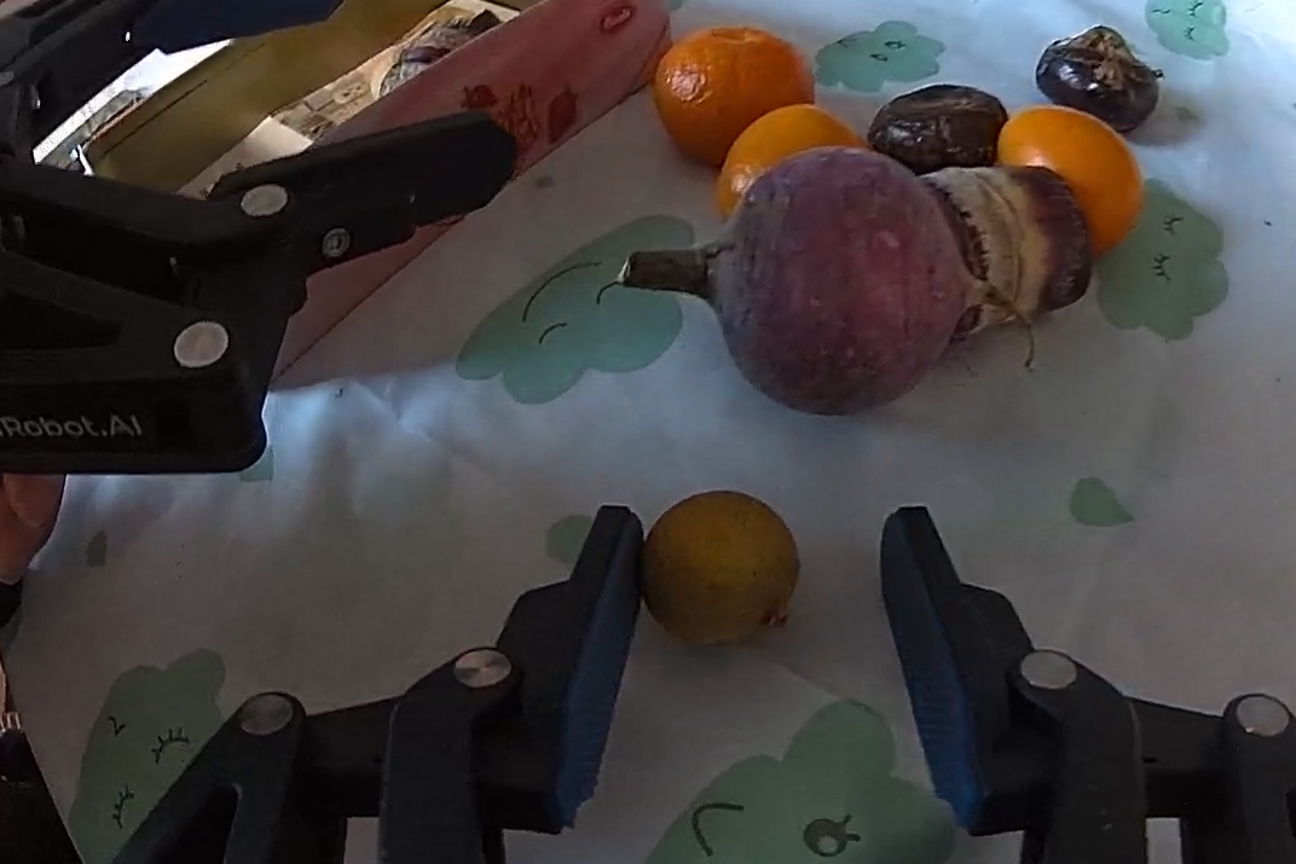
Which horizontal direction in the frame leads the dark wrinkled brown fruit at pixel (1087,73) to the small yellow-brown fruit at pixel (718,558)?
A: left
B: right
A
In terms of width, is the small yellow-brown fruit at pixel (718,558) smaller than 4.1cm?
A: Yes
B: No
A
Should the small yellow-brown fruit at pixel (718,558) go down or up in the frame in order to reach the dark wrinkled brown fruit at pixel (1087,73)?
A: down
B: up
B
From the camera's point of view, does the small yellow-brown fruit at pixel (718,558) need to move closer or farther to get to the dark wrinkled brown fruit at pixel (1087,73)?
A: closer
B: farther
B
